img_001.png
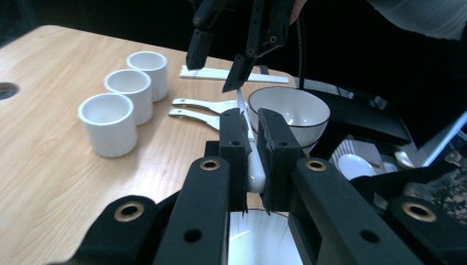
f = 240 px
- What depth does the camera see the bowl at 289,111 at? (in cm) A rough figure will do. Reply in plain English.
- About 38 cm.
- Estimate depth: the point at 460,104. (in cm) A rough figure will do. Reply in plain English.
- Around 104 cm.
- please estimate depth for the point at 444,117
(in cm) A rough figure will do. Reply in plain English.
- 110 cm or so.
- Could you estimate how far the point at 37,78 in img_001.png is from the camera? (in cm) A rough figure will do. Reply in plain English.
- 42 cm from the camera.
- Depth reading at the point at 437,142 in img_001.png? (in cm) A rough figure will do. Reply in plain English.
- The camera is 116 cm from the point at 437,142 in img_001.png.
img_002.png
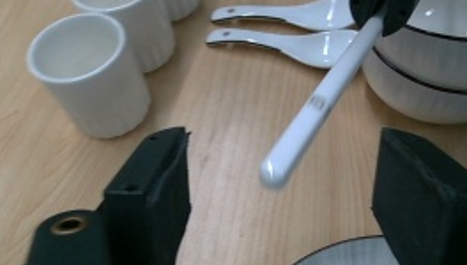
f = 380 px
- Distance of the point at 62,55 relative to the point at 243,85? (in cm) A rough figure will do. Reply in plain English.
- Straight line: 13 cm.
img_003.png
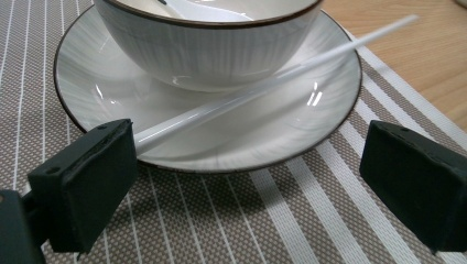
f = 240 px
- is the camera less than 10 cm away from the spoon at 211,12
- No
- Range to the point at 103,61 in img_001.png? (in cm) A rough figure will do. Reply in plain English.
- The point at 103,61 in img_001.png sits about 49 cm away.
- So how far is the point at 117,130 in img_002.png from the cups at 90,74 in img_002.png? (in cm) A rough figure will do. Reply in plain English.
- Looks like 6 cm.
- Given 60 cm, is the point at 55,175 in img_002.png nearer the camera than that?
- Yes
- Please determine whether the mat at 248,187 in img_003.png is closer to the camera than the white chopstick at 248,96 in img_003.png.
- Yes
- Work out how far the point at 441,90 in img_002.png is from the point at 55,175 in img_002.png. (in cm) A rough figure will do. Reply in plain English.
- Looks like 26 cm.
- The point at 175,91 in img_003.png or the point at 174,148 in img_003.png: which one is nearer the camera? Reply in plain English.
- Looks like the point at 174,148 in img_003.png.
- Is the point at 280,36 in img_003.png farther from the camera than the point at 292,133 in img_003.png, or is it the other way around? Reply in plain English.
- The point at 292,133 in img_003.png lies farther out.
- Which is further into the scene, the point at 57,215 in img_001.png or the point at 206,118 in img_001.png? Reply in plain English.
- The point at 206,118 in img_001.png, by depth.
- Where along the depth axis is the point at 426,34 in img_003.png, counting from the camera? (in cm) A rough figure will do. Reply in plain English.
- It's about 23 cm away.
